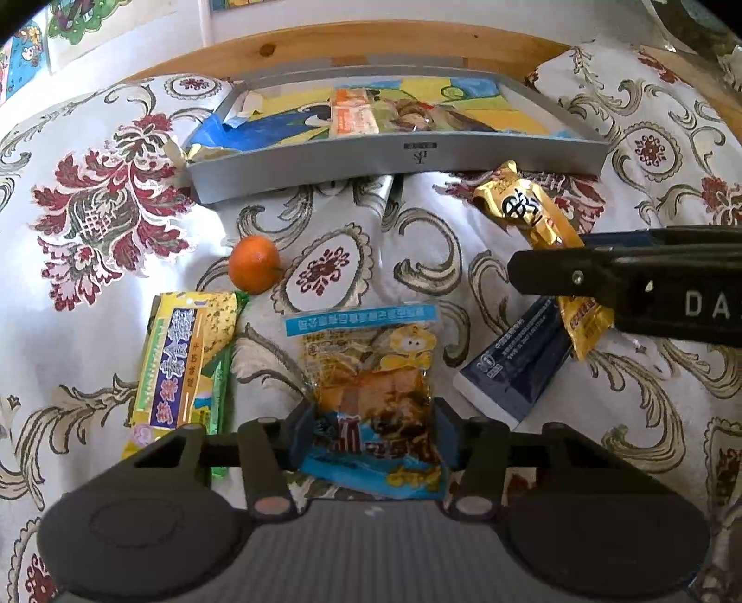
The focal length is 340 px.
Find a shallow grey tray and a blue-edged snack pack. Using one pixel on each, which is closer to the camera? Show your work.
Shallow grey tray: pixel (248, 172), depth ≈ 21.6 cm
Blue-edged snack pack: pixel (367, 361), depth ≈ 14.8 cm
Compare the depths: 14.8 < 21.6
Closer: blue-edged snack pack
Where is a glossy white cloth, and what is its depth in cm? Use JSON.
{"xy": [101, 229], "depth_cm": 18.4}
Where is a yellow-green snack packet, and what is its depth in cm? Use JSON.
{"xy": [184, 377], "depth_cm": 15.6}
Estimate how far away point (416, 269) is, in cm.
19.1
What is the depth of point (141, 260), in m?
0.191
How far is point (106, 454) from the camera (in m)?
0.124
